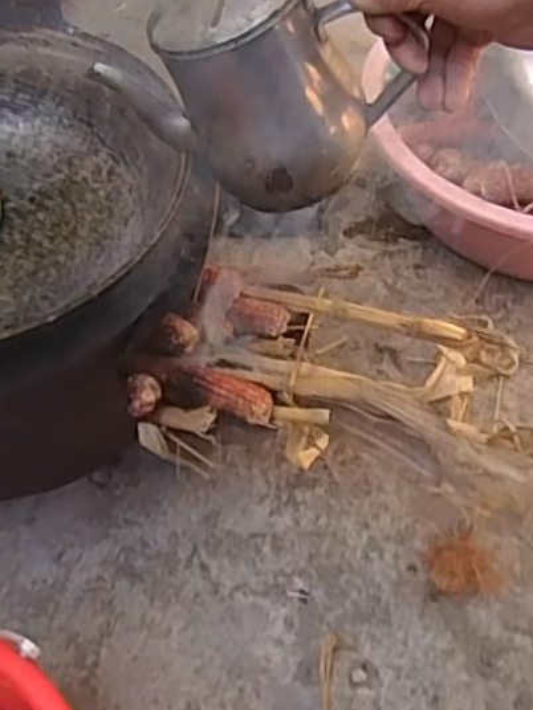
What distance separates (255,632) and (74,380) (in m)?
0.30

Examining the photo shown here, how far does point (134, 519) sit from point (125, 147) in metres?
0.35

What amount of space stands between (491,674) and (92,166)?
531 millimetres

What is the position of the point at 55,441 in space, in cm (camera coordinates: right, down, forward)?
(-15.1, 5.9, 56.6)

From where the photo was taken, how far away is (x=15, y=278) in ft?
1.92

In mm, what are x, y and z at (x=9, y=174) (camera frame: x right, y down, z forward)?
(-221, -156, 647)

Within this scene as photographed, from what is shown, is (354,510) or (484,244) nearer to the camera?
(354,510)

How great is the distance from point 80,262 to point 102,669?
13.58 inches

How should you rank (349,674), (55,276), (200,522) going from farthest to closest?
(200,522) → (349,674) → (55,276)

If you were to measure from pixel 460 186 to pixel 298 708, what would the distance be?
493mm

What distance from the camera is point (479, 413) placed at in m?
0.81

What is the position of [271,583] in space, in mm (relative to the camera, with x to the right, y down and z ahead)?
(3, 197, 730)

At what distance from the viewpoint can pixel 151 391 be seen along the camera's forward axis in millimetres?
600

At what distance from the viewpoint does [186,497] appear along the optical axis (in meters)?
0.77

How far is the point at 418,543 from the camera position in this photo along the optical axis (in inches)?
29.32

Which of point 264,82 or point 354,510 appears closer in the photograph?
point 264,82

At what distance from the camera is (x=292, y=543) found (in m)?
0.75

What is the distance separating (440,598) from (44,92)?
560 mm

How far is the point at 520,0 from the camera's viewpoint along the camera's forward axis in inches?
13.46

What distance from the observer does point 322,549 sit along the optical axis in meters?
0.74

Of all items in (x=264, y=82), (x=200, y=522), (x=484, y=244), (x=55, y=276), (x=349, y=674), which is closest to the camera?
(x=264, y=82)

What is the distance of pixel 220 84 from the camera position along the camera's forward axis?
1.280 ft

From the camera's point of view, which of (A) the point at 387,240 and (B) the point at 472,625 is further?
(A) the point at 387,240
